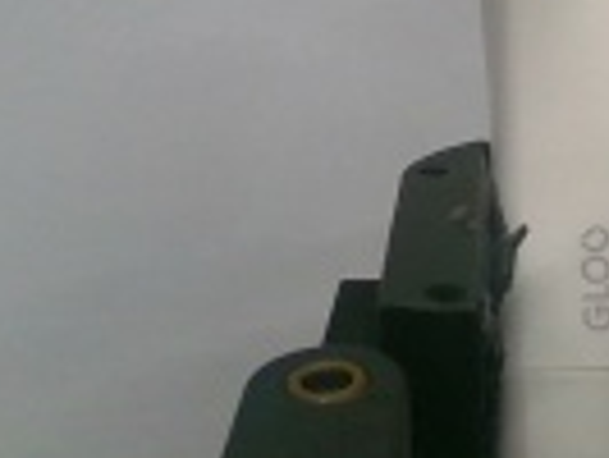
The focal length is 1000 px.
Operator: whats closer to the camera the white tube located at (579,158) or the surface at (386,441)
Reply in plain English.
Robot: The surface at (386,441) is in front.
Operator: Estimate how far from the lens the surface at (551,153) is. Roughly is fine. Reply in plain English.
Robot: 9 centimeters, roughly.
Operator: Tell me how far into the scene the surface at (199,364) sits, measured from the camera. Roughly is fine. Reply in plain English.
Robot: Depth: 17 centimeters.
Operator: is the surface at (162,391) closer than 40 centimeters to the camera
Yes or no?
Robot: yes
Operator: Where along the depth axis is the surface at (409,89), counting from the camera? Roughly is fine. Reply in plain English.
Robot: It's roughly 21 centimeters from the lens.
